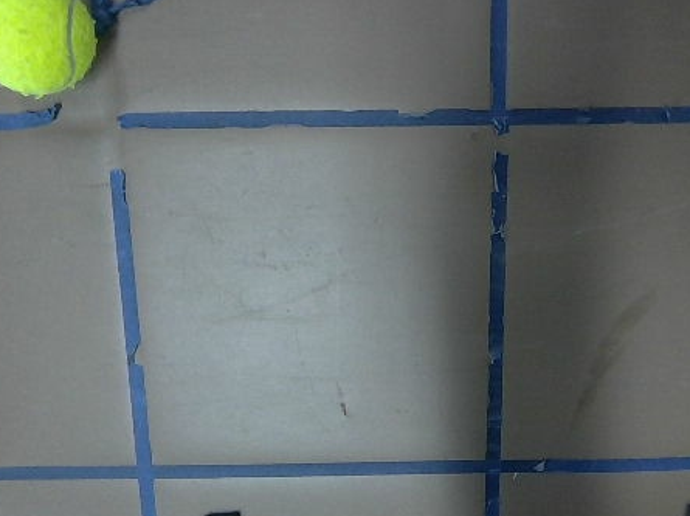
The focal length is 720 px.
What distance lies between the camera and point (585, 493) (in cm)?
49.2

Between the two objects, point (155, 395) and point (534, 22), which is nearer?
point (534, 22)

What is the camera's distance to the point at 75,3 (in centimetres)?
40.7

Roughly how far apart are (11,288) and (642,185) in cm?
41.3

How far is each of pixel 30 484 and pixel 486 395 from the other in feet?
1.06

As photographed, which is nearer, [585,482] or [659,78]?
[659,78]

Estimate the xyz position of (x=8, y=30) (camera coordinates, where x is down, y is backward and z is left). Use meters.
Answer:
(-0.118, -0.387, 0.173)

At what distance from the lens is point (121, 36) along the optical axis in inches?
17.51

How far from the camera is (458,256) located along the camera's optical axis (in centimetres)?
46.1

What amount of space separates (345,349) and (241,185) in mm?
127

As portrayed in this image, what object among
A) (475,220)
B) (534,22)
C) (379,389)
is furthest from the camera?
(379,389)

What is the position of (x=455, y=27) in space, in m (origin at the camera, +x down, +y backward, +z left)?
(-0.139, -0.430, -0.066)

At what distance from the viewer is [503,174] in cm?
44.7

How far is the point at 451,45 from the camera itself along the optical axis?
0.43 metres

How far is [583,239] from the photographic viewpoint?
1.486 ft

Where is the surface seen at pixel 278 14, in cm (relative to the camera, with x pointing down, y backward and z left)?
(-14.6, -43.5, 3.9)

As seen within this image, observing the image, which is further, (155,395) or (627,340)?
(155,395)

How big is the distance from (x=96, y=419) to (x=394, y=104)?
29.2 cm

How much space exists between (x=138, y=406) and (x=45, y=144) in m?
0.18

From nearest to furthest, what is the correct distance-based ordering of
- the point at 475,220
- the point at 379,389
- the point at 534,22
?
1. the point at 534,22
2. the point at 475,220
3. the point at 379,389

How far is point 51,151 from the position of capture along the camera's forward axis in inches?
18.24

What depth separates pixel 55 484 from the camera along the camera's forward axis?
51.6 centimetres

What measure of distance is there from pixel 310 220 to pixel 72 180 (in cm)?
15.1
